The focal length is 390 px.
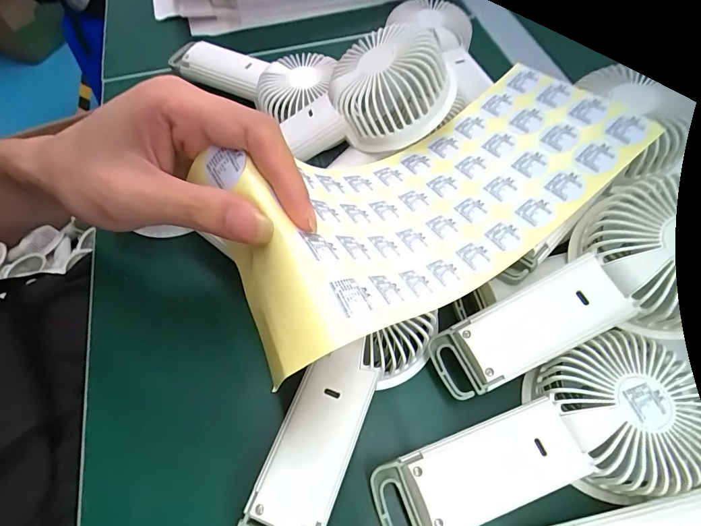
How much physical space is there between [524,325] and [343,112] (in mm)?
178

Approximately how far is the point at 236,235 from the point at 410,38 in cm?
16.9

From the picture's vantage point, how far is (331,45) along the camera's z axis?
411 millimetres

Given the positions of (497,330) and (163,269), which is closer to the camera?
(497,330)

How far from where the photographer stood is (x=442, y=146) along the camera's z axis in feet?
0.886

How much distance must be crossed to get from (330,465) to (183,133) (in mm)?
173

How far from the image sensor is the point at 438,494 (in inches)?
7.35

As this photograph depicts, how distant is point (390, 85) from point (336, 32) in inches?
7.41

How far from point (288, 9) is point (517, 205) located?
1.125 feet

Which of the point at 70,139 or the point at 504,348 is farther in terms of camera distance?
the point at 504,348

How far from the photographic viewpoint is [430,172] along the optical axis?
25.9 cm

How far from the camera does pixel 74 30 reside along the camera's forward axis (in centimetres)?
94.5

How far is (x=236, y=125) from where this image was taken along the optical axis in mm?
161

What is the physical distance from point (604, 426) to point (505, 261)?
0.310 feet

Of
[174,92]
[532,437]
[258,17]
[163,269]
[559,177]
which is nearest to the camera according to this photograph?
[174,92]

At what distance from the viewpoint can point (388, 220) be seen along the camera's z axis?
225 millimetres

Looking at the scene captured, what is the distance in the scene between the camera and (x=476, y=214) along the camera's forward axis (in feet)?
0.790

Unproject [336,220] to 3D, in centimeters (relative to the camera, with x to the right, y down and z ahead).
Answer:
(-0.7, -2.1, 19.5)

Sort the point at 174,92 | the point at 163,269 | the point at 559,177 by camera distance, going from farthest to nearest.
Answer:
the point at 163,269 → the point at 559,177 → the point at 174,92

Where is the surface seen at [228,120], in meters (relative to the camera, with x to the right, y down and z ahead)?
(-0.051, -0.060, 0.162)

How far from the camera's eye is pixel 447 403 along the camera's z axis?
235mm

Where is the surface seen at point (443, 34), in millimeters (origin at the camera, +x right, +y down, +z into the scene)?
(80, -198, 335)

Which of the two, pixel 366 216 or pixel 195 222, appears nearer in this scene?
pixel 195 222
